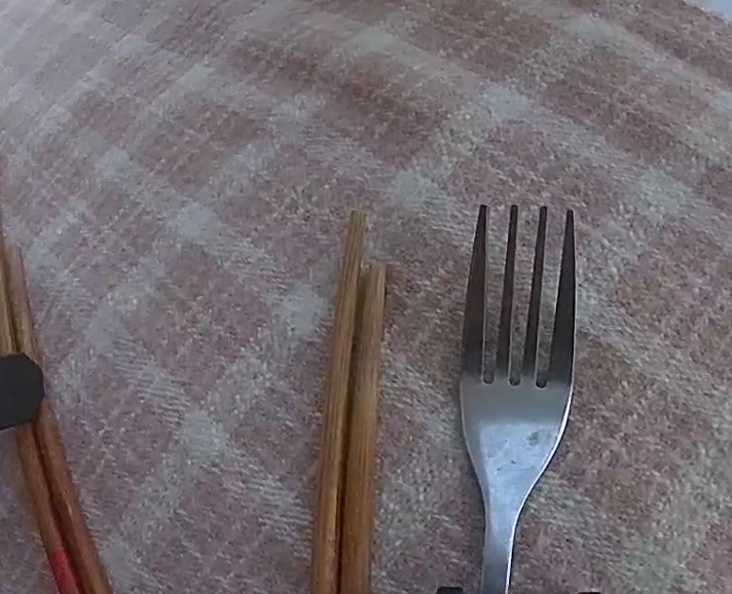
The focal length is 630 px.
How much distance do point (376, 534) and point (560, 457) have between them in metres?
0.043

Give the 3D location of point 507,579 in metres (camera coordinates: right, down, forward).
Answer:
(0.027, 0.056, 0.115)

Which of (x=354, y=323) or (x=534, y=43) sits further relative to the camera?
(x=534, y=43)

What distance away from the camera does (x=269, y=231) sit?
16.7 centimetres

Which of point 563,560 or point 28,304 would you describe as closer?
point 563,560

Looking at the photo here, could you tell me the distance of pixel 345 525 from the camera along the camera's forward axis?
0.127 meters

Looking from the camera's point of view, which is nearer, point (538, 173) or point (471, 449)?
point (471, 449)

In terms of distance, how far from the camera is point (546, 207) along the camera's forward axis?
0.484 feet

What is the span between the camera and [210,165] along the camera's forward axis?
0.183 metres

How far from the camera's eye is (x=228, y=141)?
0.608ft

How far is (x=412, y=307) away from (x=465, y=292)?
13mm

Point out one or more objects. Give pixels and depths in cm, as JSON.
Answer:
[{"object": "steel fork", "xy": [518, 396], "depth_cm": 12.9}, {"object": "red-ended chopsticks", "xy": [37, 479], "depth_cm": 15.7}]

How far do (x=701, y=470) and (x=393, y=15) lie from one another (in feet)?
0.527

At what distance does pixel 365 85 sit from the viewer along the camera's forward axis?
0.178 metres

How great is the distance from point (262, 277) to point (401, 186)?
0.136ft

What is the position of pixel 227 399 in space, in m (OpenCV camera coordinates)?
(-0.034, 0.023, 0.151)

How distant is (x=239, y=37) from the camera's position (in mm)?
205

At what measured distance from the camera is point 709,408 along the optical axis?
0.119 metres
